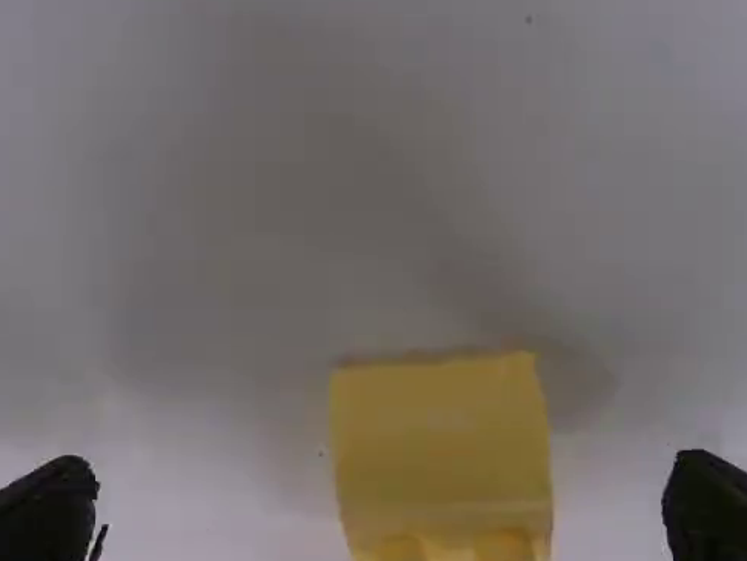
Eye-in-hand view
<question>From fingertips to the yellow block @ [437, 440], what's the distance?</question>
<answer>0.5 in</answer>
